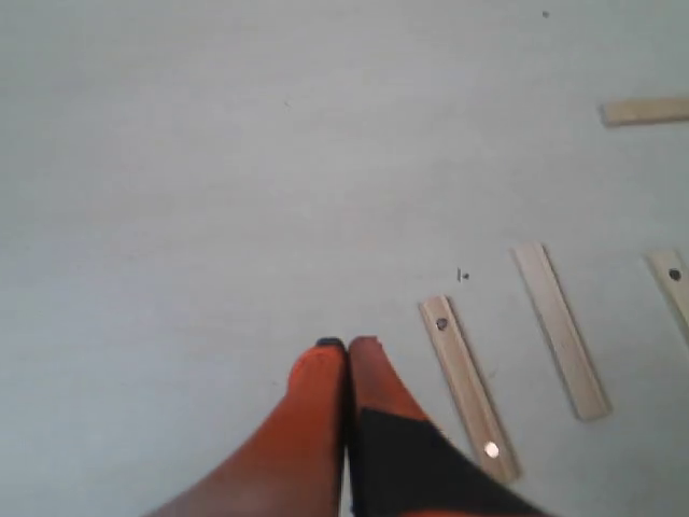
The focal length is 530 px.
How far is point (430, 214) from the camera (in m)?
0.36
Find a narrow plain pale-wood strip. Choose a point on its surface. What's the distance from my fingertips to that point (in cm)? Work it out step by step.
Where the fingertips would meet: pixel (350, 375), depth ≈ 12.0 cm
Narrow plain pale-wood strip: pixel (491, 446), depth ≈ 30.3 cm
Forward = object depth - fingertip depth = 30.3 - 12.0 = 18.3 cm
Right of the fingertips ≈ 8.3 cm
Down from the fingertips ≈ 8.8 cm
Distance = √(forward² + right² + down²) = √(18.3² + 8.3² + 8.8²) = 21.9 cm
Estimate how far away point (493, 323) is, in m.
0.33
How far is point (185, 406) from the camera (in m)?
0.31
